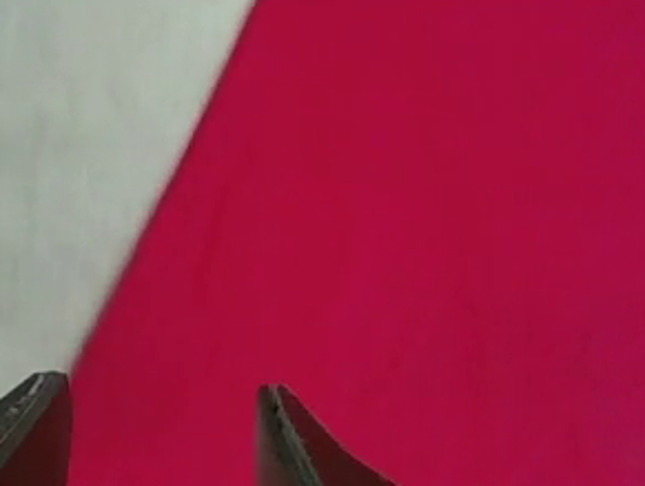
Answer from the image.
**Question:** With the spot at pixel column 331, row 27 as zero, what's the depth of the spot at pixel column 559, row 163? Round it. Spell it out.
**Answer:** Seven centimetres

**Question:** What distance separates the spot at pixel column 149, row 345 from the spot at pixel column 437, row 9? Round it. Spell it out.
**Answer:** Fourteen centimetres

**Question:** Which object lies further away from the lens, the spot at pixel column 413, row 198 or the spot at pixel column 149, row 345?
**Answer:** The spot at pixel column 413, row 198

